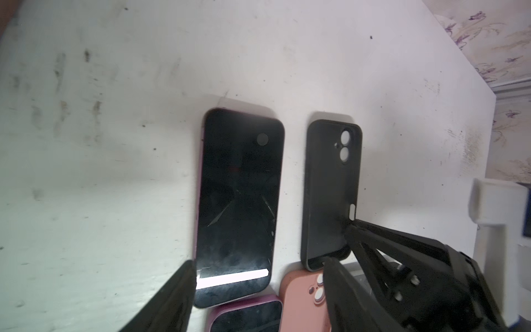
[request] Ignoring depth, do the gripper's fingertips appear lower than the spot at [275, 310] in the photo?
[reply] no
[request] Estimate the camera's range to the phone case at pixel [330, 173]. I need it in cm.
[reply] 20.5
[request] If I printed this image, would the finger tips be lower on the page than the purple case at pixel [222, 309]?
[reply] no
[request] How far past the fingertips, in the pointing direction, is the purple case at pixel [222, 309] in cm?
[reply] 2.6
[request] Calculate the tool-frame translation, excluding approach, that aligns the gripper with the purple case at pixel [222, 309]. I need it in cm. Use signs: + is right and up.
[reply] -3.1, -8.1
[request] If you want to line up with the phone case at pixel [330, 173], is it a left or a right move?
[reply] right
